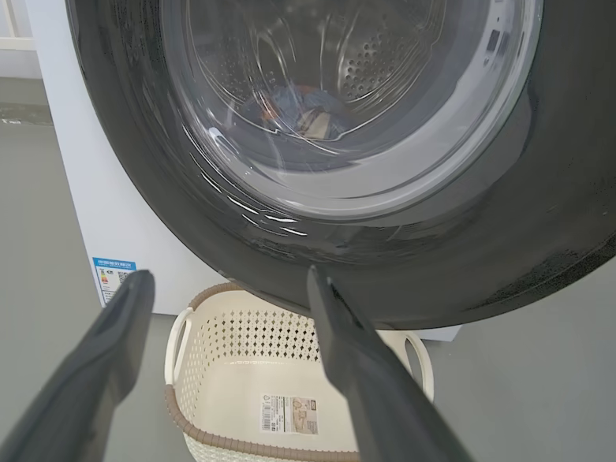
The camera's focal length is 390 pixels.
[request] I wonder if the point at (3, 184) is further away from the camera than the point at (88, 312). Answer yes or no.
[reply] yes
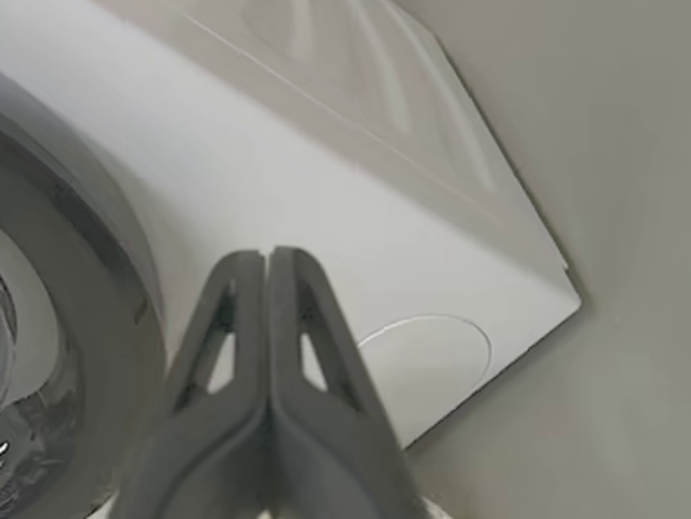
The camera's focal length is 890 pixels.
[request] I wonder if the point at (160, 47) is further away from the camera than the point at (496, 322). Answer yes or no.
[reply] no
